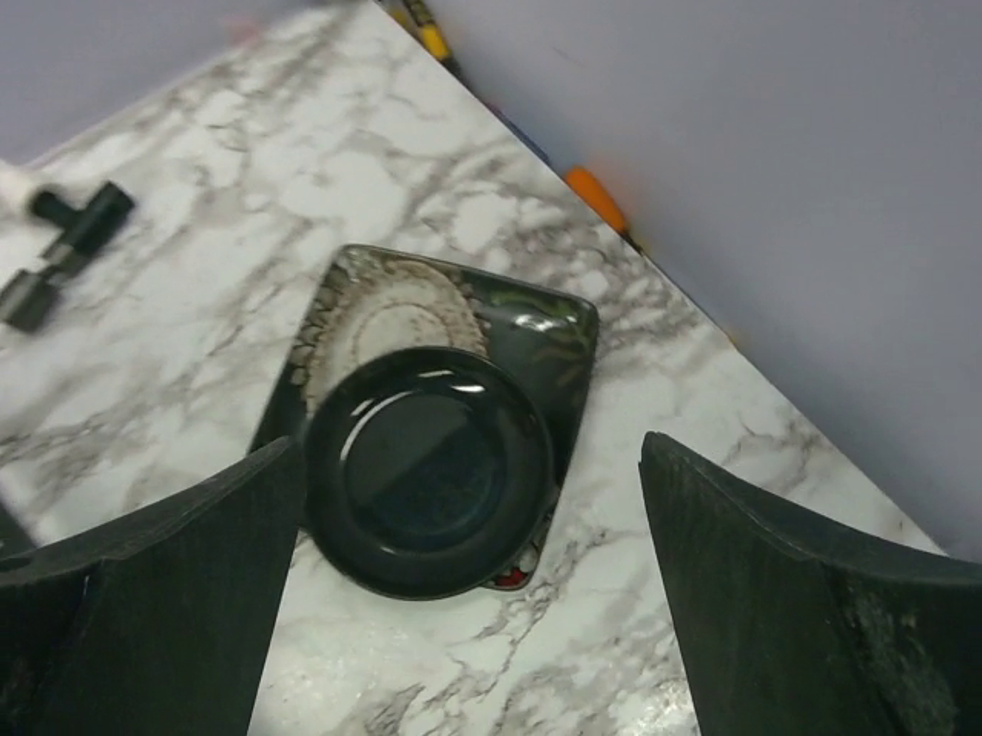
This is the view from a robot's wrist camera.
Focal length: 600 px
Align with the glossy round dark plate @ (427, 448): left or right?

left

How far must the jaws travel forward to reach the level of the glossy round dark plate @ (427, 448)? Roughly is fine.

0.12 metres

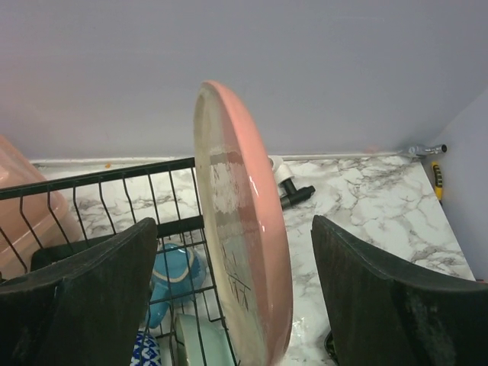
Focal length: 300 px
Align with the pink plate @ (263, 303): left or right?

right

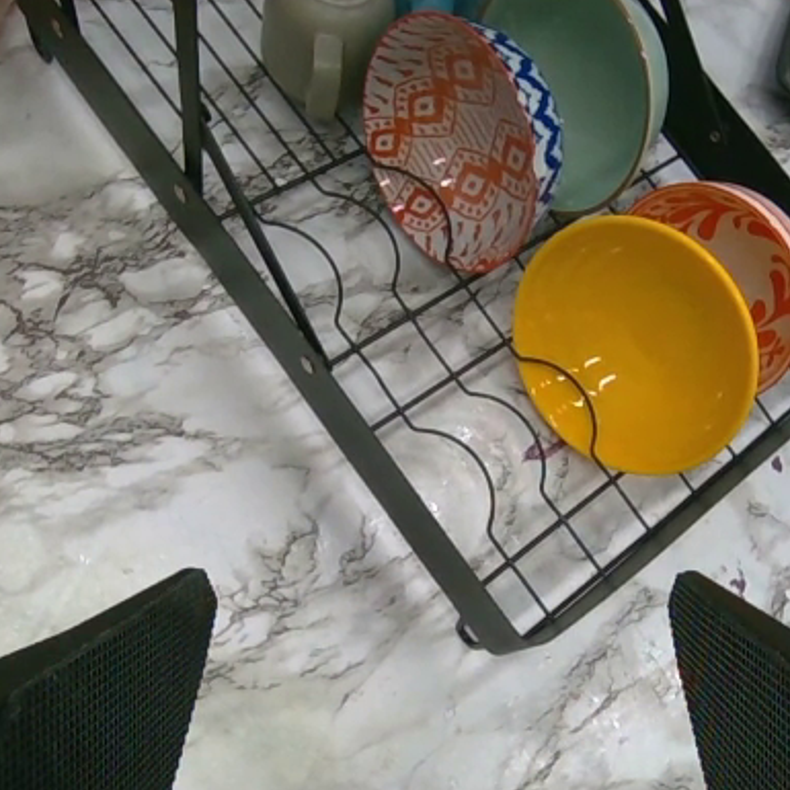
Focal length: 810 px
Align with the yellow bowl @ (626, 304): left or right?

right

